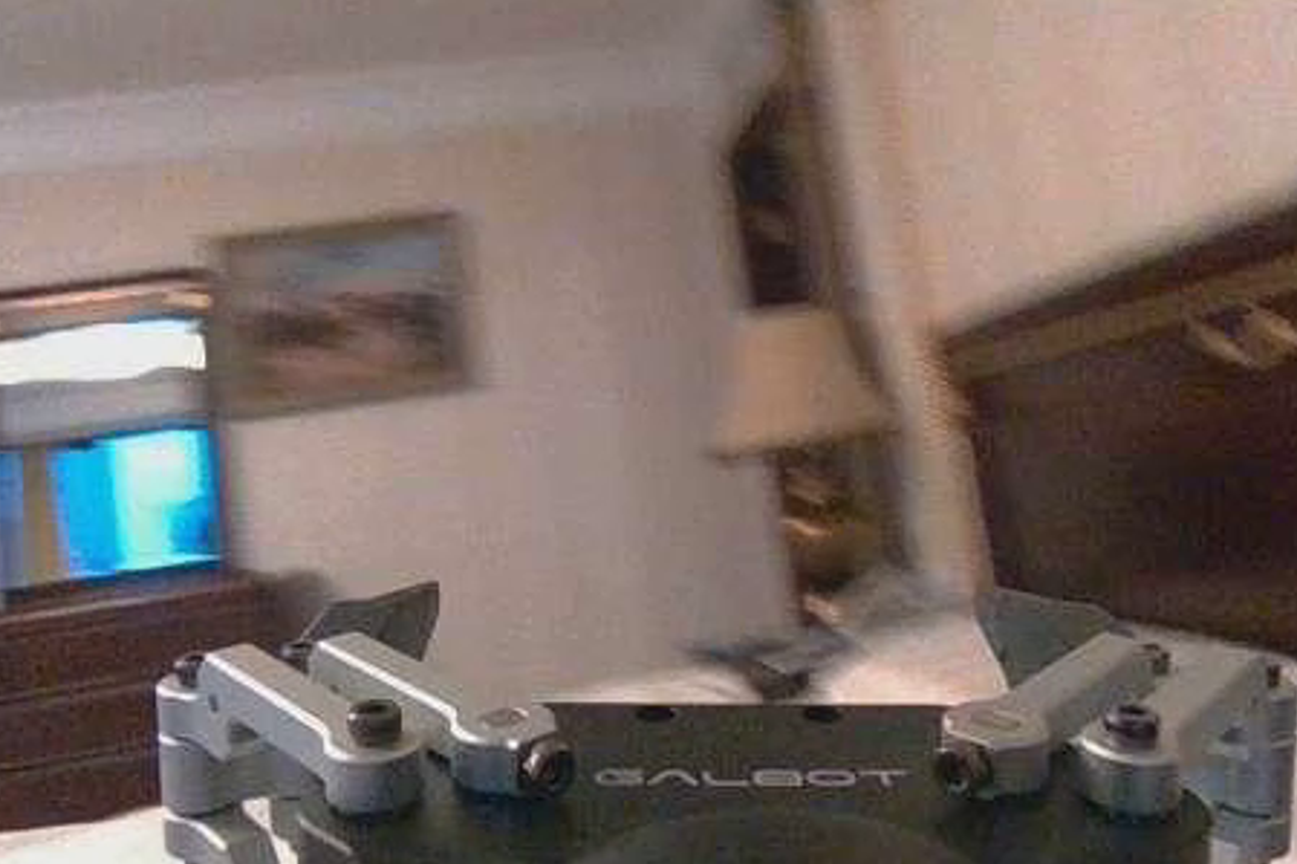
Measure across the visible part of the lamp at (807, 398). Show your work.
Real span ≈ 53.8 cm
Opposite edges: (786, 544), (820, 309)
Apparent span = √((820 - 786)² + (544 - 309)²) = 237 px
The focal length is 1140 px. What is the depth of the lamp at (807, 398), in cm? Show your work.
Depth = focal length · real span / apparent span = 1140 · 53.8 / 237 = 258.8 cm
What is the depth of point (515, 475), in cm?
371.5
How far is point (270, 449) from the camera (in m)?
3.61
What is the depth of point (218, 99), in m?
3.74
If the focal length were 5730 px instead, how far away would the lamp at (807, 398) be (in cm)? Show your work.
Depth = focal length · real span / apparent span = 5730 · 53.8 / 237 = 1300.7 cm
